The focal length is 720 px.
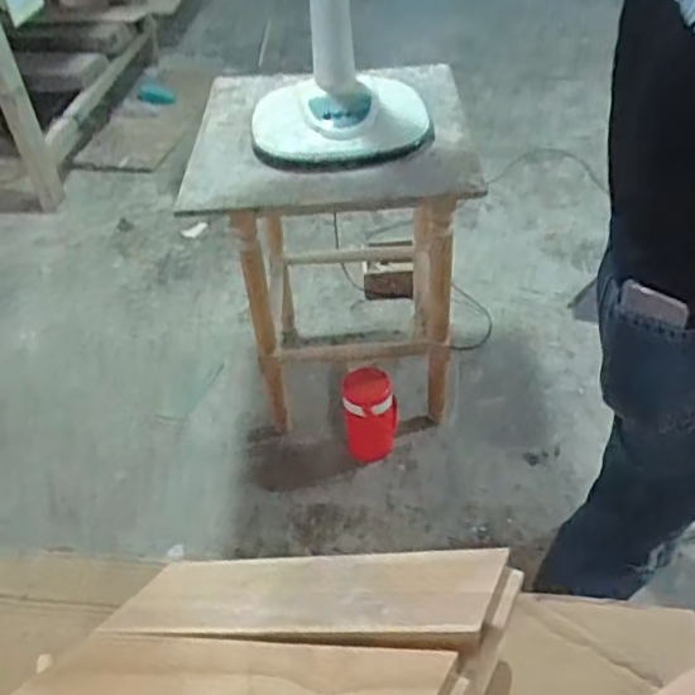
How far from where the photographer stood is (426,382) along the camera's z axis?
1769mm

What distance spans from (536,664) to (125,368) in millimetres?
1690

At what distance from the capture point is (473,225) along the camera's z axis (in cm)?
245.0

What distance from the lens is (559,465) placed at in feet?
5.392

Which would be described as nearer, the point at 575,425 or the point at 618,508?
the point at 618,508

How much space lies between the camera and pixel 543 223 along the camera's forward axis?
2.550 metres

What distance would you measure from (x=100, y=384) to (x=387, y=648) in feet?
5.469

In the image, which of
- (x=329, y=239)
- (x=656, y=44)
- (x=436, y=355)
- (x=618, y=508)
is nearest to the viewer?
(x=656, y=44)

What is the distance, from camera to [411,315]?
2071 millimetres

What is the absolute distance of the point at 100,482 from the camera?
5.677ft

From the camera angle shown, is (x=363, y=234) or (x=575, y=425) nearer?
(x=575, y=425)

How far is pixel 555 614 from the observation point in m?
0.618

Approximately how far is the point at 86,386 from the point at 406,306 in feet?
3.029

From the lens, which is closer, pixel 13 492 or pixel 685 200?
pixel 685 200

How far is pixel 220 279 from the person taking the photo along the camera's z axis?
107.38 inches

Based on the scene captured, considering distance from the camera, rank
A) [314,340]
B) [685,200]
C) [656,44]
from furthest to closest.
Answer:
[314,340], [685,200], [656,44]

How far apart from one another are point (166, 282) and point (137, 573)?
2.013 metres

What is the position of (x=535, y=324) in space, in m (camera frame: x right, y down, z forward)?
(0.531, -0.066, 2.039)

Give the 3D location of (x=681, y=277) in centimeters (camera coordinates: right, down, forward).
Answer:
(37.9, -8.0, 81.6)

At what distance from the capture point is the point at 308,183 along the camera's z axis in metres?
1.376

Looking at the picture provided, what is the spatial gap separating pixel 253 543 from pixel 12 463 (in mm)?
687

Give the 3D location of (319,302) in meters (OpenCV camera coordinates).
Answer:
(-0.088, -0.139, 2.225)

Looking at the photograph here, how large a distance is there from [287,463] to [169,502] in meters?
0.286
